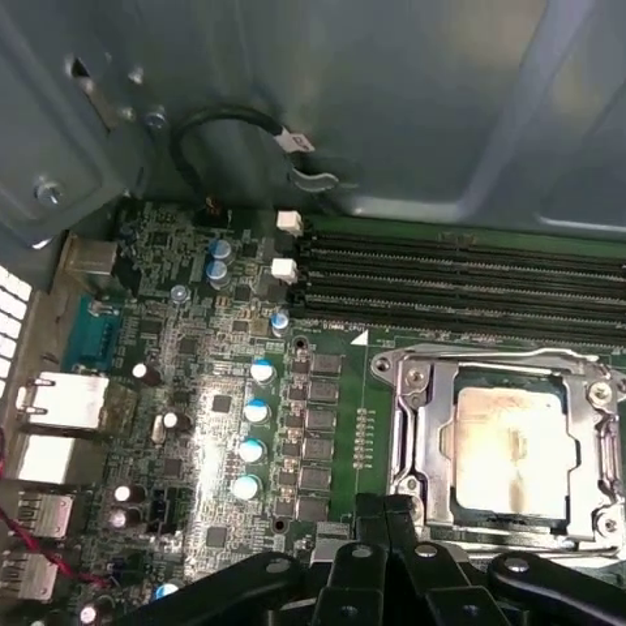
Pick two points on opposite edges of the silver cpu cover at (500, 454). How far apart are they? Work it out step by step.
Real span ~ 8.3 cm
Endpoints: (391, 451), (619, 459)
Apparent span = sqrt((619 - 391)**2 + (459 - 451)**2) = 228 px
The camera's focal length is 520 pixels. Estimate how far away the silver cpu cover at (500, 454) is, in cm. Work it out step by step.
Depth = focal length * real span / apparent span = 520 * 8.3 / 228 = 18.9 cm
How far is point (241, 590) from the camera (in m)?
0.097
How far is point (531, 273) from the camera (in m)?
0.211
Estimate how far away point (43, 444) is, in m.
0.159
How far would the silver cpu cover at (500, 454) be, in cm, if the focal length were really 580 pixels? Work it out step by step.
Depth = focal length * real span / apparent span = 580 * 8.3 / 228 = 21.1 cm
